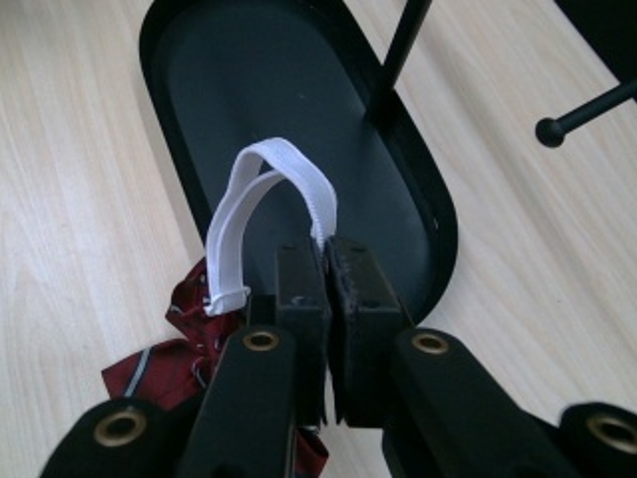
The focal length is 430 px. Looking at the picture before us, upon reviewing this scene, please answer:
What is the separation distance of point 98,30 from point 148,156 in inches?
4.62

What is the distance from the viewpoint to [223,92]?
312mm

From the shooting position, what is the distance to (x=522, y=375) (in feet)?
0.931

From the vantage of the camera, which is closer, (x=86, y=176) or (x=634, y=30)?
(x=634, y=30)

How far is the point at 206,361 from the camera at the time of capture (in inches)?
9.77

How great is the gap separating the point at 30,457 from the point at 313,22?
0.351m

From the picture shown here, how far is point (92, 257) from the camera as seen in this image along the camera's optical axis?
0.879 ft

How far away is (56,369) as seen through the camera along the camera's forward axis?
0.808ft

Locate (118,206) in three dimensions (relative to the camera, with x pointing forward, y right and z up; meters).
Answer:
(0.280, -0.135, 0.022)

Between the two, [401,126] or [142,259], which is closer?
[142,259]

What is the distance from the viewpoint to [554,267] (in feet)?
1.010

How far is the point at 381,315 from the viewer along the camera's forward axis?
0.245ft

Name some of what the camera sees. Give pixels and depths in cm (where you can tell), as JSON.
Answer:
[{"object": "bow tie", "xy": [176, 363]}, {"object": "strap", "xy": [307, 178]}, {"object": "tray", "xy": [253, 82], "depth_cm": 31.7}]

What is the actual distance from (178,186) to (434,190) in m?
0.172

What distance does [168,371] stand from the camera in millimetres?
251

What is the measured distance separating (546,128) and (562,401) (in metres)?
0.224

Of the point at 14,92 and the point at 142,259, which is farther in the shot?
the point at 14,92

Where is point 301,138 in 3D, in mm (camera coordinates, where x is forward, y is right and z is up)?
(309, -13, 72)
